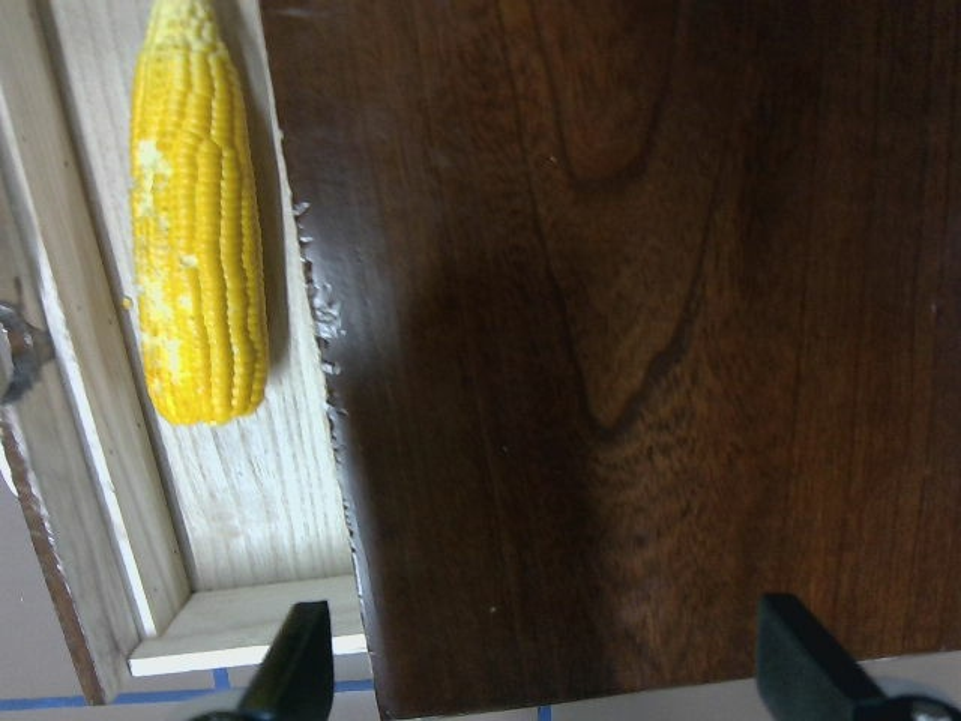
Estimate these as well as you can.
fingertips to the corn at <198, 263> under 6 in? Nope.
